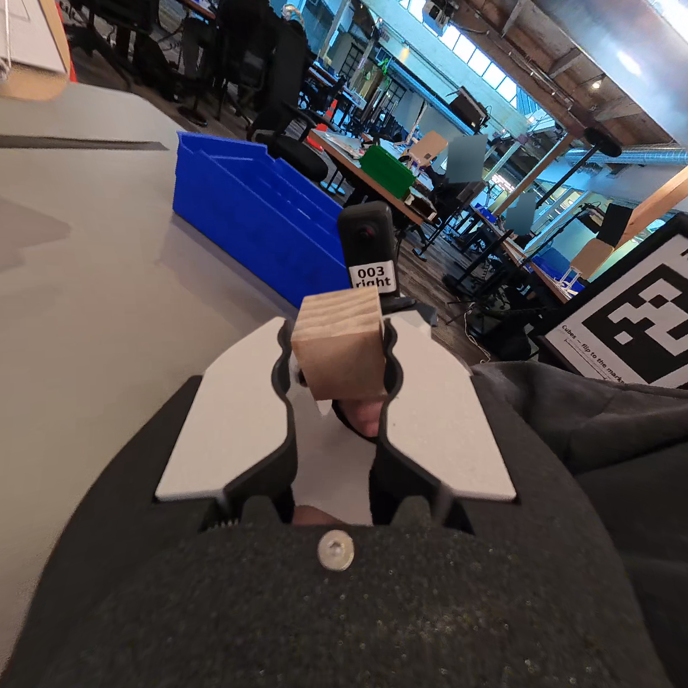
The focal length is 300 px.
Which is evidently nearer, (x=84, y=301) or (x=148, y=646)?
(x=148, y=646)

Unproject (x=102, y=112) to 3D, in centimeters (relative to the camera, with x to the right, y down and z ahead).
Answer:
(-40.8, -39.2, 49.8)

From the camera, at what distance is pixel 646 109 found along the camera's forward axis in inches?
121.75

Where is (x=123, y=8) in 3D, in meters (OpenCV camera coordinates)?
(-1.479, -2.256, 1.978)

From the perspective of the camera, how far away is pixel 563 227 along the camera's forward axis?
104.93 inches

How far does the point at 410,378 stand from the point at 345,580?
56 millimetres

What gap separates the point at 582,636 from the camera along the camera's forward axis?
41mm

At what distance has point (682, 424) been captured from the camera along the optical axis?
306 mm

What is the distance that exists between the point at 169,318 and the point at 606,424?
1.624ft

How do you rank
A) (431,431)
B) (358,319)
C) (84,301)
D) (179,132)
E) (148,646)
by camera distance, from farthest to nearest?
(179,132) → (84,301) → (358,319) → (431,431) → (148,646)

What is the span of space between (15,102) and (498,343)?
3.346 m

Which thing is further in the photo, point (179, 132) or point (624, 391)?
point (624, 391)

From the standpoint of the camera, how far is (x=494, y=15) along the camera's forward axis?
478.5cm

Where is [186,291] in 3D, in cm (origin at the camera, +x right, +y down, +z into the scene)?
(-18.2, -6.1, 34.3)

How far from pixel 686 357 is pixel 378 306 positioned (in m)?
0.665

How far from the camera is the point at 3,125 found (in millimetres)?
349

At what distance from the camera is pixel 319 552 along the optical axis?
0.050 m

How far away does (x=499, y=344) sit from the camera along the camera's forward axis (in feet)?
10.000

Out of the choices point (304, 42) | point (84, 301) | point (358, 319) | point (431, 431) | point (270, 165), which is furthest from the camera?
point (304, 42)

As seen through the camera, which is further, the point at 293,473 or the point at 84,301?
the point at 84,301

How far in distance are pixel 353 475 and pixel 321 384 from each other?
0.685 feet

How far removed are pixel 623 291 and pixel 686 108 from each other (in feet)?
14.186

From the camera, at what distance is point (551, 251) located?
2.773 metres
